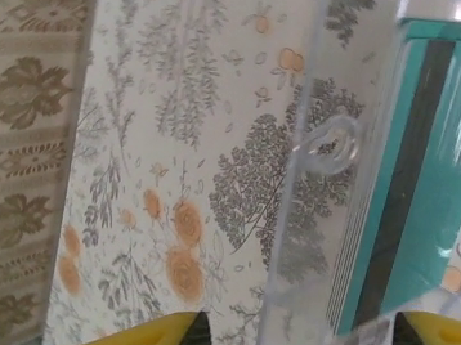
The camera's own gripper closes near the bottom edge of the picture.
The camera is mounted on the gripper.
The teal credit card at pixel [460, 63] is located 3.0 inches from the end effector's fingertips.
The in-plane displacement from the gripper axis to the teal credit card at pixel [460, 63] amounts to 1.6 inches to the right and 1.4 inches up.
